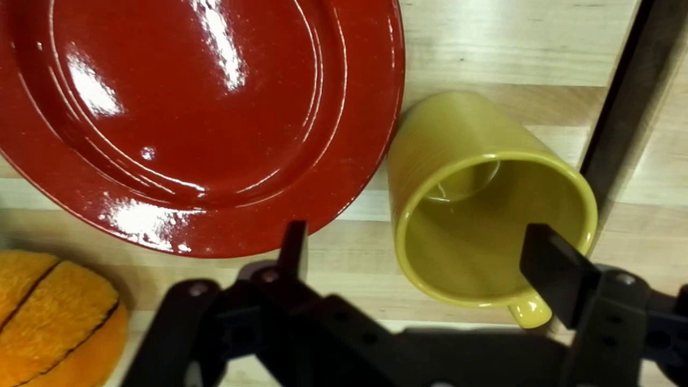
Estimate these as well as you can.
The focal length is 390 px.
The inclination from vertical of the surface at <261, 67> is 87 deg.
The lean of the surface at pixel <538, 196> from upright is 6 deg.
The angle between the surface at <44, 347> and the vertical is 32 deg.
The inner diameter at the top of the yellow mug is 0.079 m.
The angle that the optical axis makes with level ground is 59 deg.
